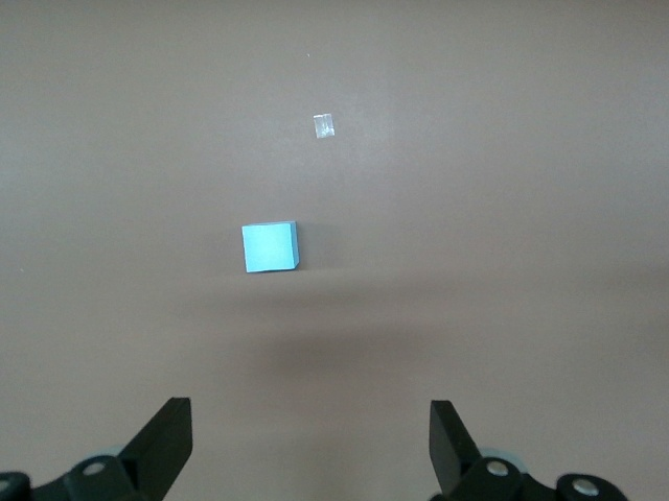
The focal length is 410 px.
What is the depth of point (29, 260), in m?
0.590
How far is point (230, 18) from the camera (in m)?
0.541
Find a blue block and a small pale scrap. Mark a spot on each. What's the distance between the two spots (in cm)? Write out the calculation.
Blue block: pixel (270, 242), depth ≈ 54.4 cm
Small pale scrap: pixel (321, 120), depth ≈ 56.1 cm
Difference across the image ≈ 18.3 cm
Depth difference = 56.1 - 54.4 = 1.7 cm
Straight-line distance = sqrt(difference across the image^2 + depth difference^2) = sqrt(18.3^2 + 1.7^2) = 18.4 cm
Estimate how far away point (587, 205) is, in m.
0.581
